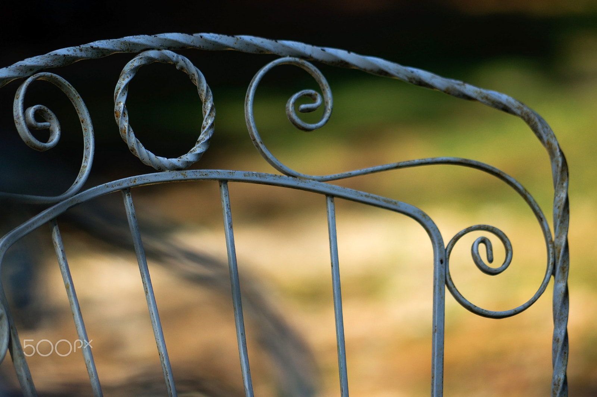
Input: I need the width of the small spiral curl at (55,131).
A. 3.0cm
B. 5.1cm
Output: B. 5.1cm
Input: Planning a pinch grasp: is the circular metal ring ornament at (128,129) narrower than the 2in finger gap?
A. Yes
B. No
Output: B. No
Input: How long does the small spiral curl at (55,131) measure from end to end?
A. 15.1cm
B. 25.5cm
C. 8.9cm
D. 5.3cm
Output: C. 8.9cm
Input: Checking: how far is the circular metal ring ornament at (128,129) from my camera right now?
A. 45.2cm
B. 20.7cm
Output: A. 45.2cm
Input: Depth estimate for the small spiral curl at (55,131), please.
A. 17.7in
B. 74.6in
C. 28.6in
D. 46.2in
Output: A. 17.7in
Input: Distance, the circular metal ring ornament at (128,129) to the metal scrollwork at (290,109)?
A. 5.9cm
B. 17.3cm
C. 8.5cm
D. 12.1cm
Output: D. 12.1cm
